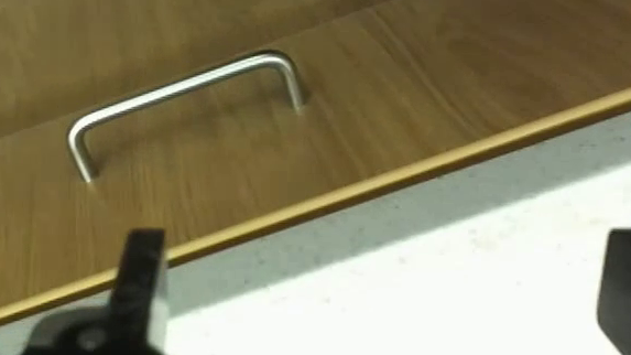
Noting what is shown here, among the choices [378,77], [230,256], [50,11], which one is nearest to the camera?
[230,256]

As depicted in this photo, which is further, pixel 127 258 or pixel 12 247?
pixel 12 247

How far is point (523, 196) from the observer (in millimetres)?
286

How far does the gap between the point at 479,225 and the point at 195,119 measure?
0.511ft

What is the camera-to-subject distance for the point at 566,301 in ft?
1.025

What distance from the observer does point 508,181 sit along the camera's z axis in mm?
295

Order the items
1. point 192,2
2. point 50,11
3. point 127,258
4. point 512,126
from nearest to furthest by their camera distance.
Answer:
point 127,258
point 512,126
point 192,2
point 50,11

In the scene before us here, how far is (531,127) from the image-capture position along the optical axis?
0.319 m

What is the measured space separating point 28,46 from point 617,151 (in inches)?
16.60

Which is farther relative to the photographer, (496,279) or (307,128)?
(307,128)

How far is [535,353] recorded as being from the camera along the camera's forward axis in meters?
0.324

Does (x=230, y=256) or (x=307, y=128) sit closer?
(x=230, y=256)

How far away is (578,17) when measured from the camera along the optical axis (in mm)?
378

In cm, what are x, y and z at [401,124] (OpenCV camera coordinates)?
(3.5, -2.2, 34.1)

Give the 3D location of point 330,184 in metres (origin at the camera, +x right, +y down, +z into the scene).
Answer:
(0.005, 0.003, 0.318)

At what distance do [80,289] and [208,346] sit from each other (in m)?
0.058

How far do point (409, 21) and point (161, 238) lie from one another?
0.293 meters

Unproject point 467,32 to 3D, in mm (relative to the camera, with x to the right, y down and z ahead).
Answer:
(71, -69, 392)

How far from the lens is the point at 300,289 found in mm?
280

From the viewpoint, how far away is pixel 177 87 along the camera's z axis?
353 mm

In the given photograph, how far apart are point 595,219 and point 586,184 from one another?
1.5 cm

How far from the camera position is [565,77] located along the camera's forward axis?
34.1cm
